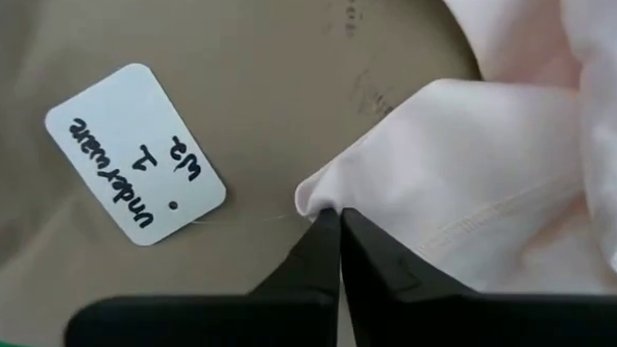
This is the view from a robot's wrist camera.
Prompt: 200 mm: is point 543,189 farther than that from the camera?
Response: Nope

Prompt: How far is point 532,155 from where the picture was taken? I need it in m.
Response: Estimated at 0.119 m.

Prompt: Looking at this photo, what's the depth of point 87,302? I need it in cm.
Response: Roughly 10.3 cm.

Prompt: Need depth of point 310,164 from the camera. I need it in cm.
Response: It's 11.5 cm away.

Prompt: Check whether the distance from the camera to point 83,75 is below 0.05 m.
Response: Nope

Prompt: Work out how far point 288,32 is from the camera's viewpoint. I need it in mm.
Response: Roughly 112 mm.

